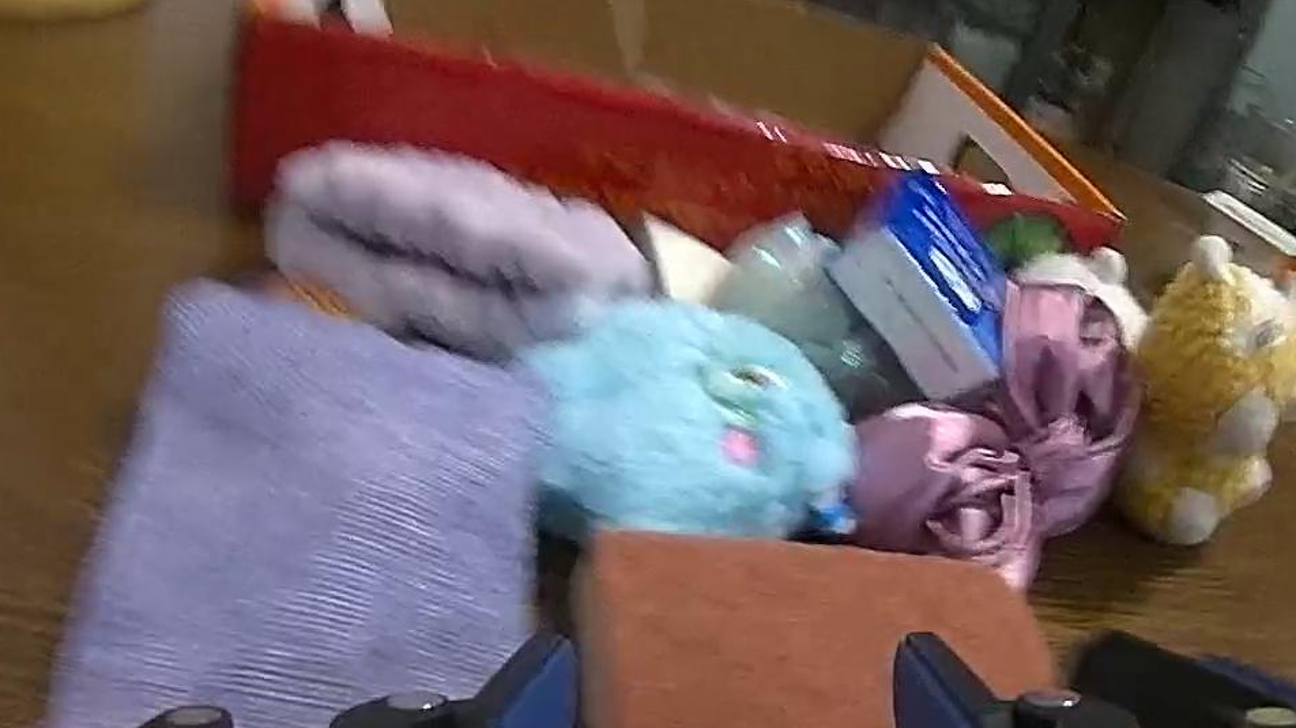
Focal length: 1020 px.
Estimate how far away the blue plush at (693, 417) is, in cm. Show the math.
Physical span ≈ 7.4 cm
Edges: (548, 411), (848, 425)
Span in pixels = √((848 − 548)² + (425 − 411)²) = 300 px
Depth = focal length × physical span / span in pixels = 1020 × 7.4 / 300 = 25.2 cm
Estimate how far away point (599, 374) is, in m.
0.246
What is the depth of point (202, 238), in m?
0.290
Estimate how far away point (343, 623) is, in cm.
16.8
